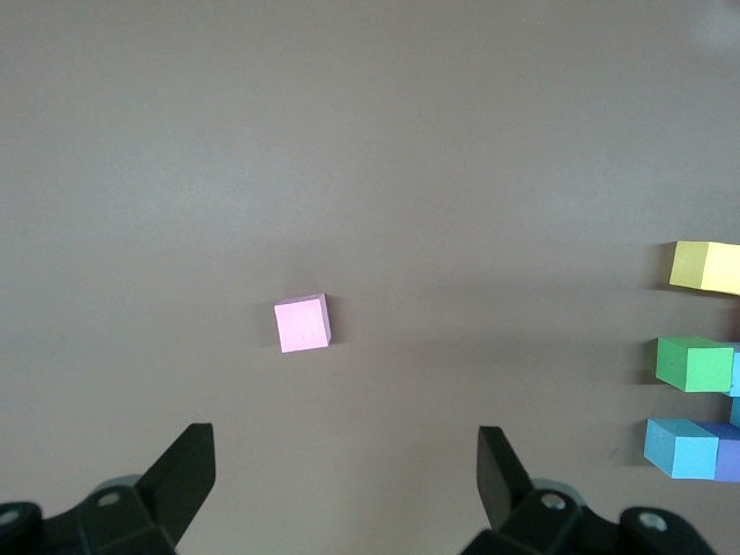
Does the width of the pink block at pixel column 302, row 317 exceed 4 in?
No

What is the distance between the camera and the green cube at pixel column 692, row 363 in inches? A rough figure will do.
23

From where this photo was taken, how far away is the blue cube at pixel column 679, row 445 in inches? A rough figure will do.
23

